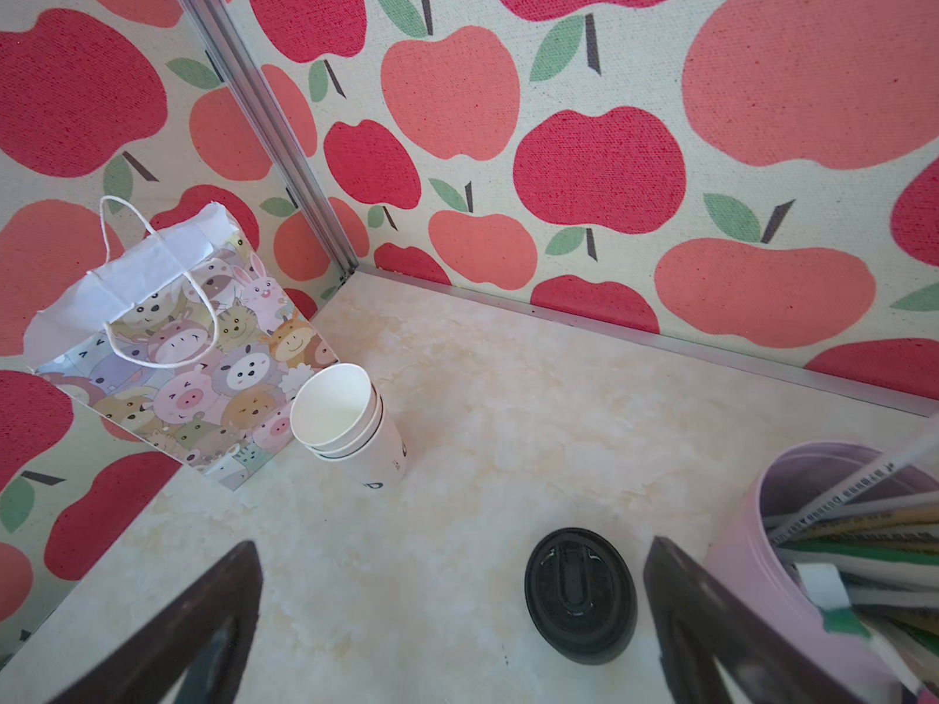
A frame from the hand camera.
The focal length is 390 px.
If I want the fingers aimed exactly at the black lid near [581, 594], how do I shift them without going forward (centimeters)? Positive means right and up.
(+10.8, -23.6)
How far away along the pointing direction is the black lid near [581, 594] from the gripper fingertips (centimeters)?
13.6
